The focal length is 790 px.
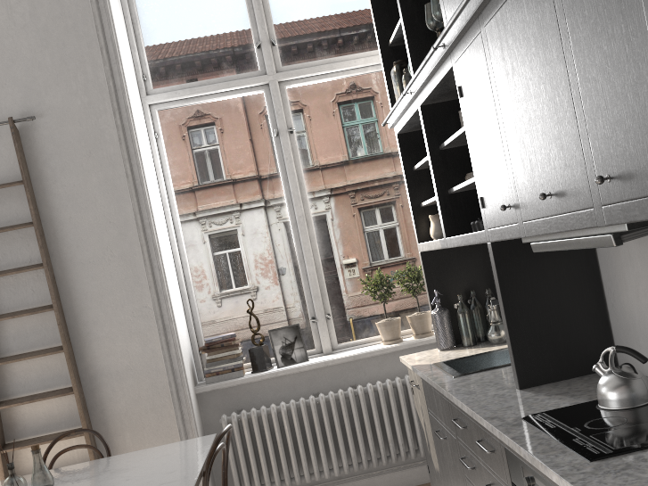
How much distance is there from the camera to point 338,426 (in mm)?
5016

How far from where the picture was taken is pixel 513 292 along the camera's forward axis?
3005 mm

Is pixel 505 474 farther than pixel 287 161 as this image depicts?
No

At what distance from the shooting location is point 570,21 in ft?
6.23

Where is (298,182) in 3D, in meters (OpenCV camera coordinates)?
(-0.18, -0.41, 5.44)

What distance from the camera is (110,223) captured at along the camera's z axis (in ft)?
16.1

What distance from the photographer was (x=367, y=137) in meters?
5.51

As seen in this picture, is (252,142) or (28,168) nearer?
(28,168)

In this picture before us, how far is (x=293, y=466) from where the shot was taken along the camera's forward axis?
16.4 ft

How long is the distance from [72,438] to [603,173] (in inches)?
155

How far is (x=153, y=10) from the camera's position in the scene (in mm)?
5476

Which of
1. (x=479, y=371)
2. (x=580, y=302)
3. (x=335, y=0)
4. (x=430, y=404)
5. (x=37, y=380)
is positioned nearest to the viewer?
(x=580, y=302)

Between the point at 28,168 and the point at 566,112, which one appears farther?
the point at 28,168

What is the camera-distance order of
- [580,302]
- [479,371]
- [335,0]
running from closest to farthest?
[580,302], [479,371], [335,0]

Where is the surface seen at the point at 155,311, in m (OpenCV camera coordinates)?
(-1.02, 0.42, 4.86)

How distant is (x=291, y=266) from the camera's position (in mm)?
5458

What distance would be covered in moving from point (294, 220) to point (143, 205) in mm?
1051

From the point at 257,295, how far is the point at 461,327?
5.25 feet

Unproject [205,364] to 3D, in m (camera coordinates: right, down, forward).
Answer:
(-0.77, 0.79, 5.14)

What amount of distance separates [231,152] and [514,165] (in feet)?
10.5

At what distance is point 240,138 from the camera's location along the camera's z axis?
18.0ft

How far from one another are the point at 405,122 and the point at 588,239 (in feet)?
7.55

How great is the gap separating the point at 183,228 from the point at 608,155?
13.0 ft
